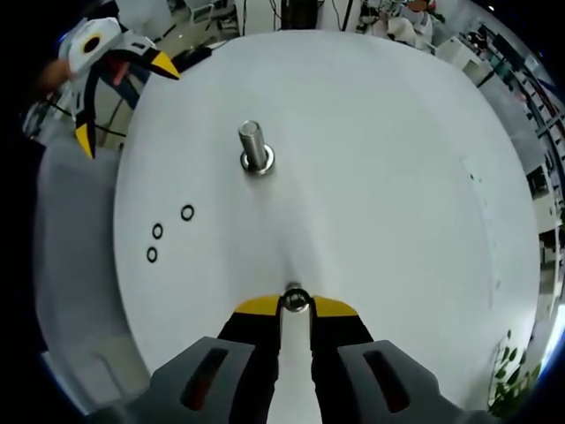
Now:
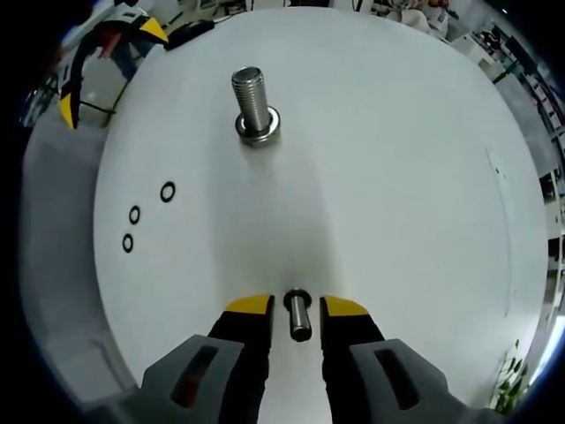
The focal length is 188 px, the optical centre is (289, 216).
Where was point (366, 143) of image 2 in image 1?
[346, 169]
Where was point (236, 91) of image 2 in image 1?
[241, 139]
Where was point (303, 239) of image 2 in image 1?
[295, 248]
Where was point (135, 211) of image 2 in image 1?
[158, 228]
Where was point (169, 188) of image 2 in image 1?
[189, 210]
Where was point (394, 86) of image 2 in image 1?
[374, 110]
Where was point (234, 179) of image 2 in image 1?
[241, 203]
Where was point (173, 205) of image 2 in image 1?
[192, 223]
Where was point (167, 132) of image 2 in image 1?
[180, 161]
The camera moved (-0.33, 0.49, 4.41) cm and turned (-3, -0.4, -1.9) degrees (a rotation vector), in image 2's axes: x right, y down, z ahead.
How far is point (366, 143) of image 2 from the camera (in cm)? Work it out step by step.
Match in image 1: (346, 169)
Lens distortion: too large to triangulate
Depth ≈ 15.0 cm
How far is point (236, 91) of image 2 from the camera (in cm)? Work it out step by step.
Match in image 1: (241, 139)
Lens distortion: too large to triangulate
Depth ≈ 9.2 cm
